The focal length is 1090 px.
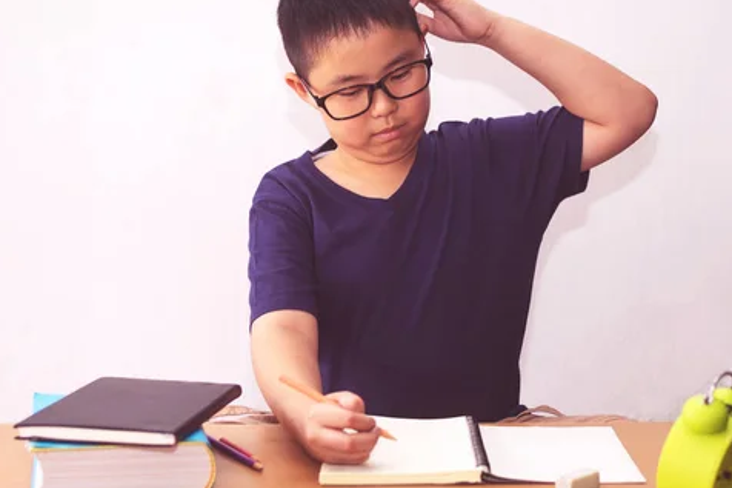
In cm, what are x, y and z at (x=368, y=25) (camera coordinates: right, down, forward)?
(0, -30, 151)

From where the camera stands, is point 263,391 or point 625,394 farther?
point 625,394

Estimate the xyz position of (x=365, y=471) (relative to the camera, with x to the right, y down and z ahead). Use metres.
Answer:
(0.00, 0.23, 1.10)

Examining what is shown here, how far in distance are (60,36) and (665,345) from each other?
1.55 metres

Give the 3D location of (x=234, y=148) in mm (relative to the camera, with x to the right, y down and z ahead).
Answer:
(-297, -215, 2466)

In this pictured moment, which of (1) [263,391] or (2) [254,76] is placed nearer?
(1) [263,391]

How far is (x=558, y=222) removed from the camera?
98.3 inches

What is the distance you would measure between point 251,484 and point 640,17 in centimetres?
170

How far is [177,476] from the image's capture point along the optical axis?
106 cm

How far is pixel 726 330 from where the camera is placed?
2.52 m

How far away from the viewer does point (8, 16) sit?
2441 millimetres

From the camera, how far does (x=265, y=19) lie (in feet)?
8.04

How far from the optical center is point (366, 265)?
1.65 meters

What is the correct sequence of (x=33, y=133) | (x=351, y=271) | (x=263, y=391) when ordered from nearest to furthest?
1. (x=263, y=391)
2. (x=351, y=271)
3. (x=33, y=133)

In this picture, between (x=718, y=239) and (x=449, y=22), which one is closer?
(x=449, y=22)

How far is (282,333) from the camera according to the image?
1.41 metres

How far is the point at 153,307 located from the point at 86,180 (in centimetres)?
32

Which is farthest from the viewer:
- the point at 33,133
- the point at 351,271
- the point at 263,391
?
the point at 33,133

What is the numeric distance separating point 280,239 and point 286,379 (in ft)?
1.38

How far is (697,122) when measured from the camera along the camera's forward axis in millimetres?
2467

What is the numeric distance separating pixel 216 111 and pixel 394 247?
0.94m

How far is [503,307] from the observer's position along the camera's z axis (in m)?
1.69

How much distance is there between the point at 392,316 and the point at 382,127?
305 millimetres
